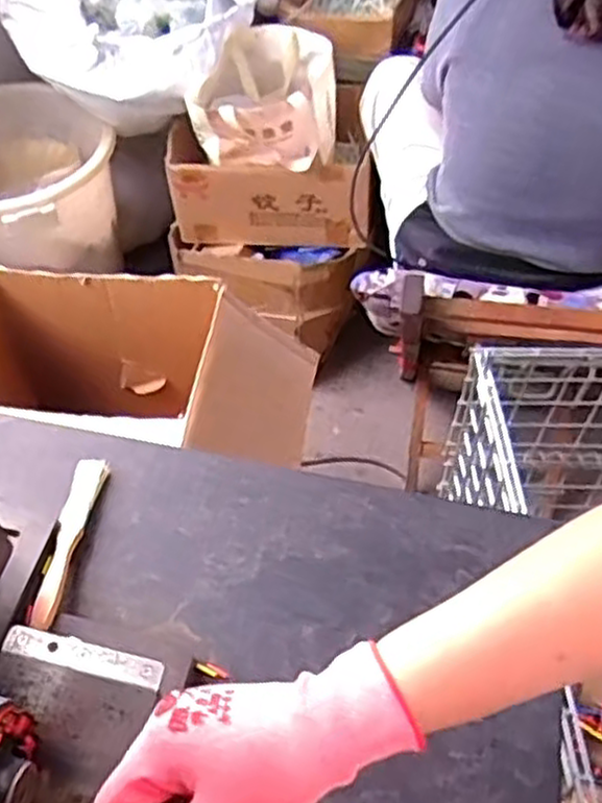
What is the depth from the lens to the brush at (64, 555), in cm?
58.5
